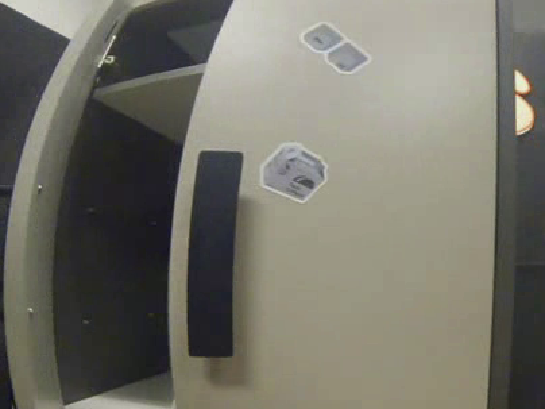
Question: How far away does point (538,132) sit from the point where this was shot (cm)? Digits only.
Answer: 89

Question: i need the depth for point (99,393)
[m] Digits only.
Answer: 0.52

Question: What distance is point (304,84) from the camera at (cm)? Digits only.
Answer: 29

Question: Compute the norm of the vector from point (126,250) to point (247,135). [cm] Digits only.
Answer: 43

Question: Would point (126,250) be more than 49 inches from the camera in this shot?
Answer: No

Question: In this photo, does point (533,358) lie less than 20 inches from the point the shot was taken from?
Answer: No

